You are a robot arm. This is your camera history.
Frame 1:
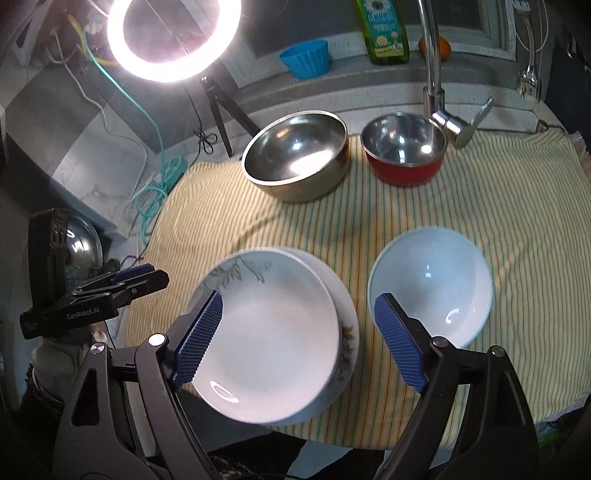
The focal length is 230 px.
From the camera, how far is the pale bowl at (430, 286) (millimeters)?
194 mm
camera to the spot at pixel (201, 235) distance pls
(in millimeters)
363 mm
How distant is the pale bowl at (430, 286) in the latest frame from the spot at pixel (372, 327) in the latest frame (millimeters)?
72 mm
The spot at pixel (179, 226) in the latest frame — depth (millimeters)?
404 mm
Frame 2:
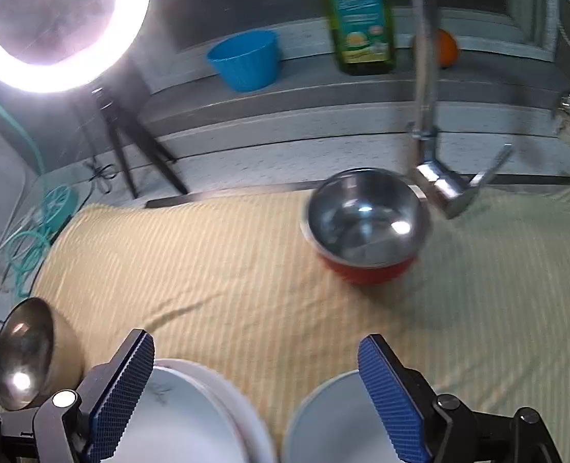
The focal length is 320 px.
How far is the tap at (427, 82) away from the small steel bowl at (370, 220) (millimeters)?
143 mm
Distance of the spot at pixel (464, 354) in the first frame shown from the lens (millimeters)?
60 mm
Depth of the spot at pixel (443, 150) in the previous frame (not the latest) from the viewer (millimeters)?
205 mm
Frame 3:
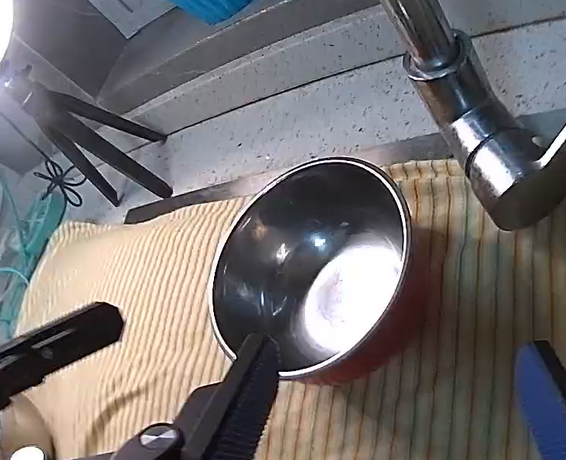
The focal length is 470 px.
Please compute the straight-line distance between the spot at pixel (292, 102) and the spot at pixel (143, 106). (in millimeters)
198 mm
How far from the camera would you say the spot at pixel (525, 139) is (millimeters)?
186 mm
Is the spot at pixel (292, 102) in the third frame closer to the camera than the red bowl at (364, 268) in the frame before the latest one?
nope
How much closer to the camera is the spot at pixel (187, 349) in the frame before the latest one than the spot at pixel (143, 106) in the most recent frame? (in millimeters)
240 mm
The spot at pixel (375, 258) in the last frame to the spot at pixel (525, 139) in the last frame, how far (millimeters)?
93 mm
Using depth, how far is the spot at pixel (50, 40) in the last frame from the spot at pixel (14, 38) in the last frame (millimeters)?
50 mm
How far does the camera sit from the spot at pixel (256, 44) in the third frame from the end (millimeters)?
425 mm
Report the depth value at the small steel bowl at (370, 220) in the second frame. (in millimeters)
301 mm
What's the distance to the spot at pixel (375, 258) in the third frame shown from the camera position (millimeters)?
232 mm
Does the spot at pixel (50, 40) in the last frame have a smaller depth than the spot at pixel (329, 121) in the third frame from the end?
nope
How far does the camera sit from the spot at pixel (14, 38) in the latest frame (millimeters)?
455 mm
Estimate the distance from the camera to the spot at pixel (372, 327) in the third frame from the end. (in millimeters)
208 mm
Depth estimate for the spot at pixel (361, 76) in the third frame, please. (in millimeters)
389 mm
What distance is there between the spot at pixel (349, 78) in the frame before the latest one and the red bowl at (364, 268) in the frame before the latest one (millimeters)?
305 mm
